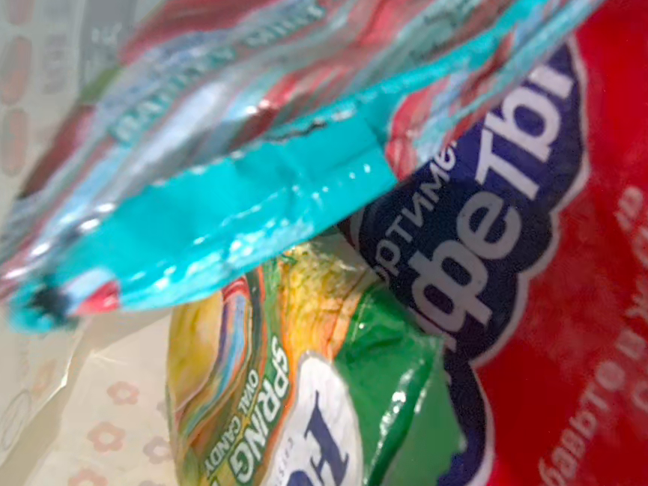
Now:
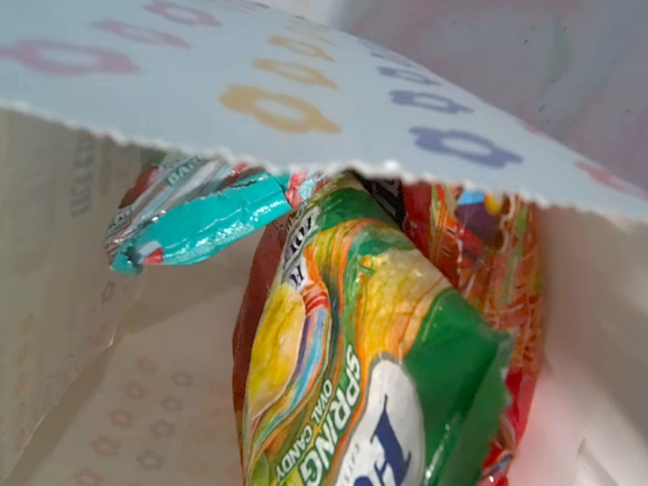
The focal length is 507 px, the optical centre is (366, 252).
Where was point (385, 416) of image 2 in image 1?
moved
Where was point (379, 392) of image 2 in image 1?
moved
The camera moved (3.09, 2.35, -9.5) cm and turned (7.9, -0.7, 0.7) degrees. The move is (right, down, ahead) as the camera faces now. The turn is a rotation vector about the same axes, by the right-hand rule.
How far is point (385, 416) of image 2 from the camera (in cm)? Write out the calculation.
In image 1: it moved, so can't triangulate
Depth by eye ≈ 10.9 cm
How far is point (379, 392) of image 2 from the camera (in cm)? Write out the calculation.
In image 1: it moved, so can't triangulate
Depth by eye ≈ 11.3 cm
